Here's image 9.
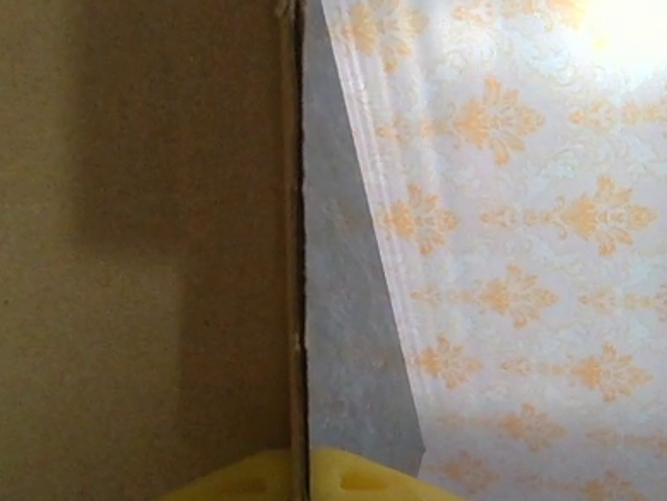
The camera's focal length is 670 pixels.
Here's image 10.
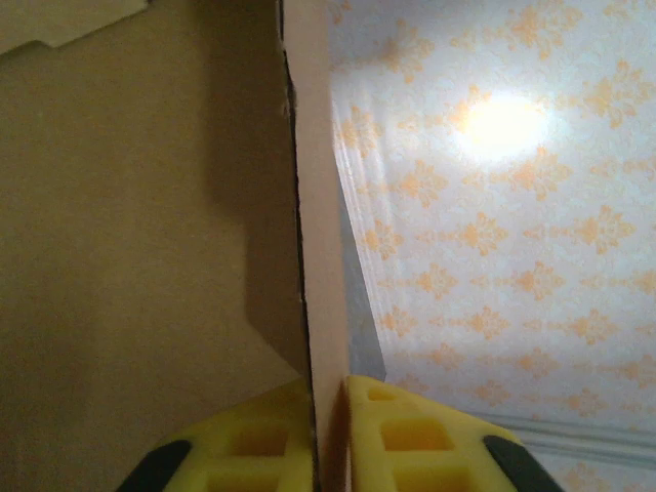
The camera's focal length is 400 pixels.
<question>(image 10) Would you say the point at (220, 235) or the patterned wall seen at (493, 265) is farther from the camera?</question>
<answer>The patterned wall seen at (493, 265) sits farther back.</answer>
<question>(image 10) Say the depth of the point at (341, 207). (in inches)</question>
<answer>Approximately 19.4in.</answer>
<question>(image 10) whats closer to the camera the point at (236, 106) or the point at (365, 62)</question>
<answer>The point at (236, 106).</answer>
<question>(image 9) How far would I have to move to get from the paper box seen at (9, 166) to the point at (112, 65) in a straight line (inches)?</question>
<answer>The distance is about 0.8in.</answer>
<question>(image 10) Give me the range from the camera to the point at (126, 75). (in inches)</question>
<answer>Approximately 4.3in.</answer>
